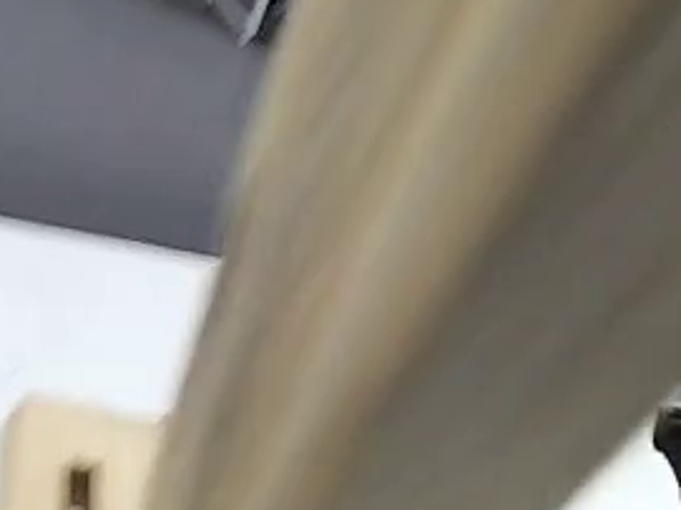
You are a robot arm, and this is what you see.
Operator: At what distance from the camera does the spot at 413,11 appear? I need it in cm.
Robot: Approximately 5.4cm
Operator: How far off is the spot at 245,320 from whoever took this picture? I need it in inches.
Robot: Approximately 2.8in
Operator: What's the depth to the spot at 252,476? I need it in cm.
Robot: Approximately 6.1cm
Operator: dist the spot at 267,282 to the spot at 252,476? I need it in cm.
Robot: Approximately 1.7cm
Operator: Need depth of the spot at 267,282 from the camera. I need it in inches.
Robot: Approximately 2.6in
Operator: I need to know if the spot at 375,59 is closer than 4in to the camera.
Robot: Yes
